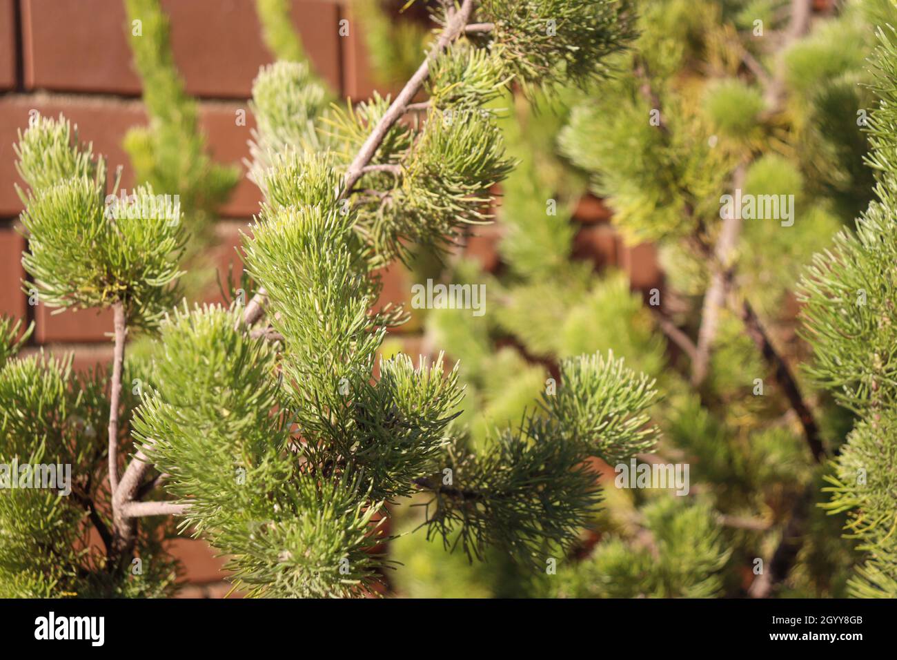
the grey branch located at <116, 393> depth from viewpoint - 56 centimeters.
